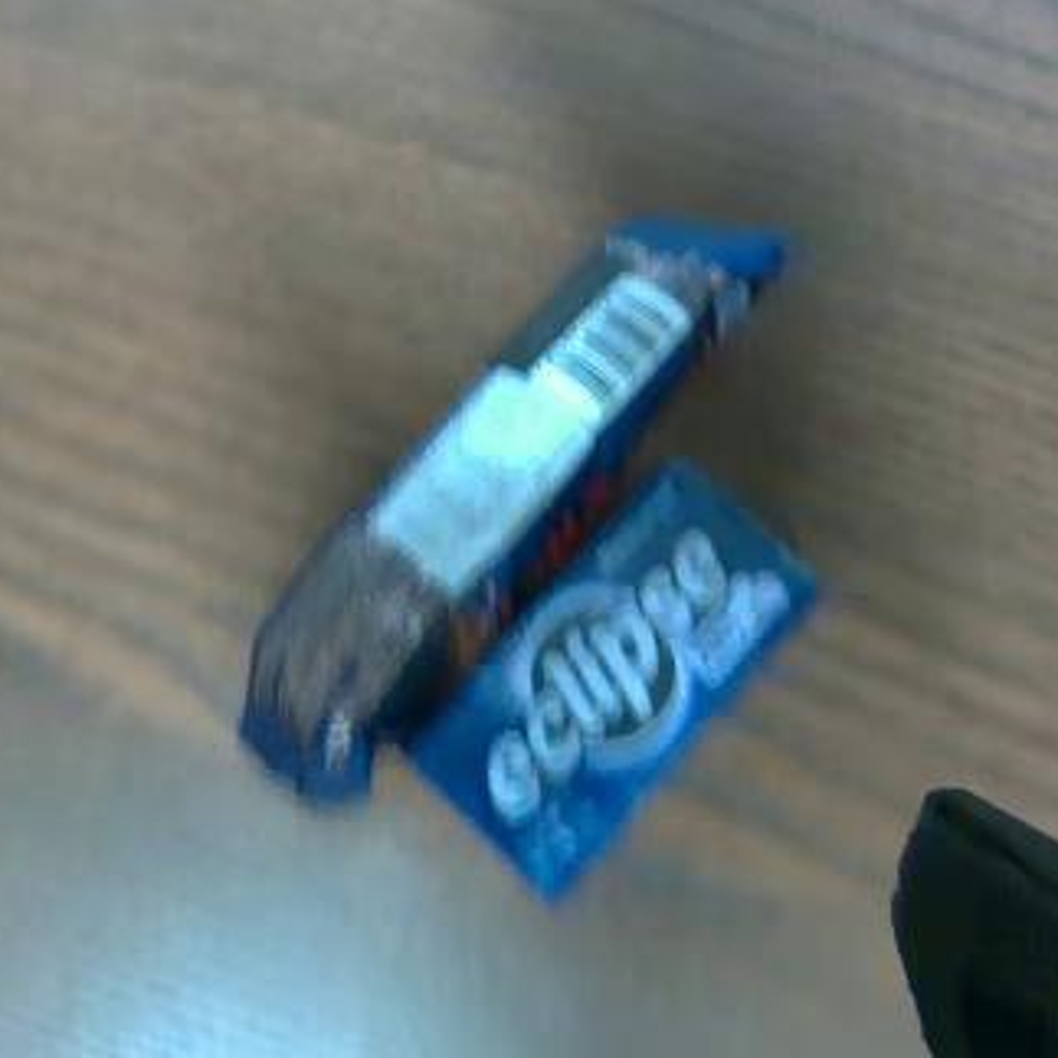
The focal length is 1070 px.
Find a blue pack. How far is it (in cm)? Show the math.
Pixel: (633, 650)
Edges: (478, 828), (752, 519)
Apparent size = sqrt((752 - 478)^2 + (828 - 519)^2) = 413 px
Real size ≈ 7.5 cm
Distance = focal length * real size / apparent size = 1070 * 7.5 / 413 = 19.4 cm
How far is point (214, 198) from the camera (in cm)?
24.7
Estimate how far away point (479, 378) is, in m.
0.211
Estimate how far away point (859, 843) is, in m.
0.204
